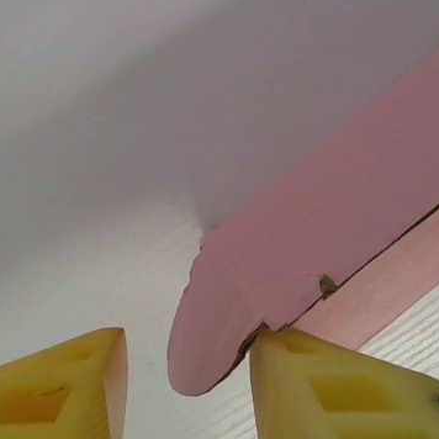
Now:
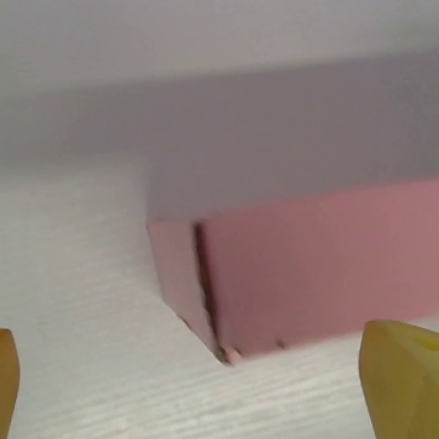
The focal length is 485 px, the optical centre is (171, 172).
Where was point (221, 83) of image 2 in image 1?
[243, 54]
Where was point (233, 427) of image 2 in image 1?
hidden
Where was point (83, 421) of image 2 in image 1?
out of view
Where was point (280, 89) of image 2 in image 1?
[311, 32]
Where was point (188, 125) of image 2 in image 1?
[224, 112]
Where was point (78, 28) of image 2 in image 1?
[79, 61]
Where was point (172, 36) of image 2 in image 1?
[174, 27]
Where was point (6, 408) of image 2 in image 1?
on the gripper
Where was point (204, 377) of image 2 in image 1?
hidden
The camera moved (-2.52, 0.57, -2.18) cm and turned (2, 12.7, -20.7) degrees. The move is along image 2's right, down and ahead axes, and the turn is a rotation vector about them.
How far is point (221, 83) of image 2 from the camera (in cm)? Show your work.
Same point in image 1: (243, 54)
Lens distortion: small
Corrected for the turn = (243, 54) rotated by (-2, -12.7, 20.7) degrees = (170, 87)
Shift in x = 170 - 221 = -51 px
Pixels from centre = 170 - 171 = -1 px
Depth = (focal length × move right - pixels from centre × move ahead) / shift = (485 × (-2.52) - (-1) × (-2.18)) / (-51) = (-1222.2 - 2.18) / (-51) = -1224.38 / (-51) = 24.0 cm
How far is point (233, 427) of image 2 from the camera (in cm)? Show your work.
Same point in image 1: hidden, so can't triangulate
Depth ≈ 23.4 cm
